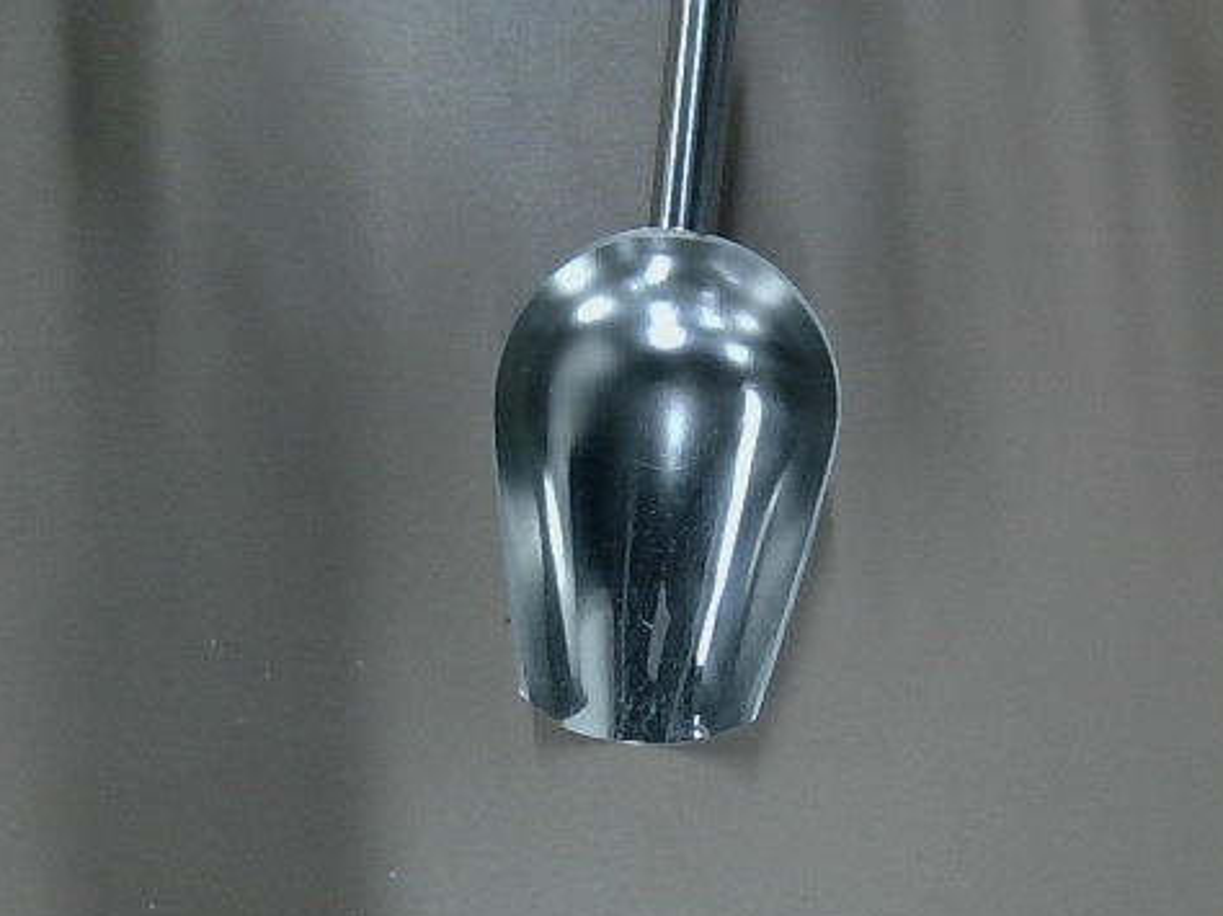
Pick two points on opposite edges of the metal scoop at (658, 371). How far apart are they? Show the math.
True size: about 9.2 cm
Opposite edges: (499, 371), (834, 371)
Size in the image = 834 - 499 = 335 px
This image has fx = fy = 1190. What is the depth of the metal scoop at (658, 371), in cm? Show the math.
Distance = focal length * true size / size in the image = 1190 * 9.2 / 335 = 32.7 cm
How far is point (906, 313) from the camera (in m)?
0.376
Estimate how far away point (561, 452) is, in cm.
33.1
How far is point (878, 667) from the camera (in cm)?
37.2
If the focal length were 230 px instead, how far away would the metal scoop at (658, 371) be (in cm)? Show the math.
Distance = focal length * true size / size in the image = 230 * 9.2 / 335 = 6.3 cm
